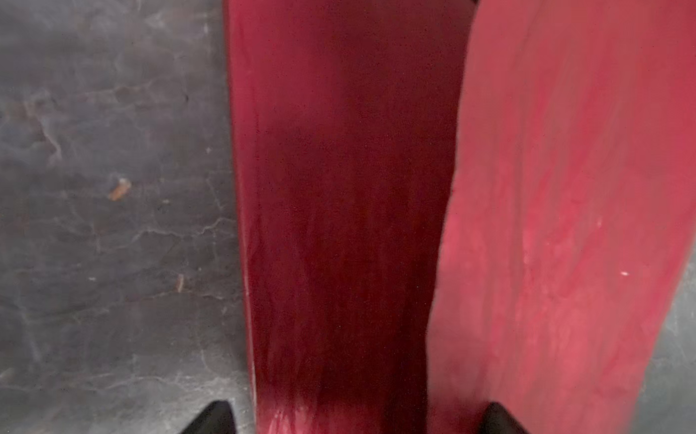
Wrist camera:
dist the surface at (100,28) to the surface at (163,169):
5 cm.
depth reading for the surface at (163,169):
14 cm.
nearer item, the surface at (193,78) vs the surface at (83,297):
The surface at (83,297).
